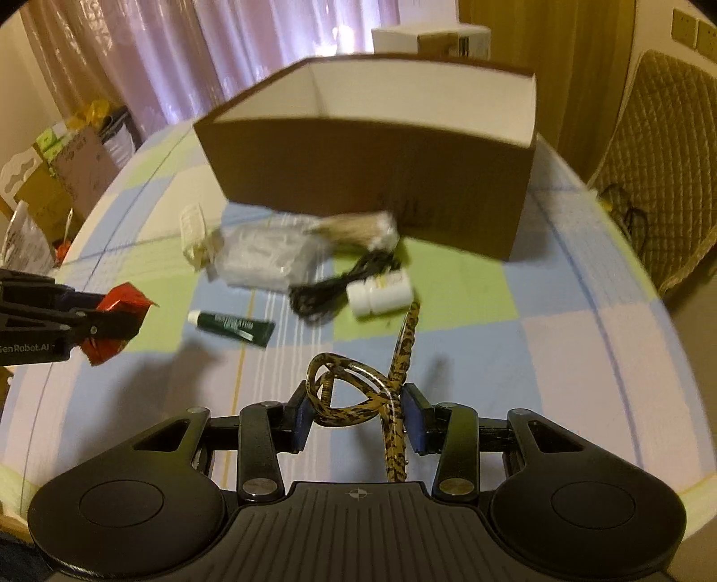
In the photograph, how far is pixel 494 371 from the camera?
22.2 cm

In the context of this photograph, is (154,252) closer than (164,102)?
Yes

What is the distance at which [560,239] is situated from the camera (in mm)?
285

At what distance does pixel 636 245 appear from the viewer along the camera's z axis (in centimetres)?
59.8

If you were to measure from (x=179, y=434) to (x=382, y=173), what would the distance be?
0.800 ft

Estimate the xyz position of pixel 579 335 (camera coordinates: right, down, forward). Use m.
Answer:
(0.178, 0.021, 0.224)

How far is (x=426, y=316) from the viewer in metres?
0.26

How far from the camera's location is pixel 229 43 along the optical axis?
1.05 m

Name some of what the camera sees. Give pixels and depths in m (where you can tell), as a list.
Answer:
- red snack packet (125, 298): 0.191 m
- white bottle (381, 293): 0.248 m
- beige tassel (359, 228): 0.283 m
- leopard-patterned hair clip (359, 394)
- green tube (233, 329): 0.266 m

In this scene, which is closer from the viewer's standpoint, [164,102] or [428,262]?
[428,262]

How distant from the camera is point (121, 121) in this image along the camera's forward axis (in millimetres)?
1105

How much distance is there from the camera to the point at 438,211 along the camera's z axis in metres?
0.27

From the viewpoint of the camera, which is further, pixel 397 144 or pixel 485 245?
pixel 485 245

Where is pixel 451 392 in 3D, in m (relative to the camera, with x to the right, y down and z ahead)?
(0.065, 0.057, 0.220)

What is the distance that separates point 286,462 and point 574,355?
0.23m

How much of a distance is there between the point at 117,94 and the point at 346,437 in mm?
1875

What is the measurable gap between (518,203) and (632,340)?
15.3 centimetres

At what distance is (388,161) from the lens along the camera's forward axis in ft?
0.81
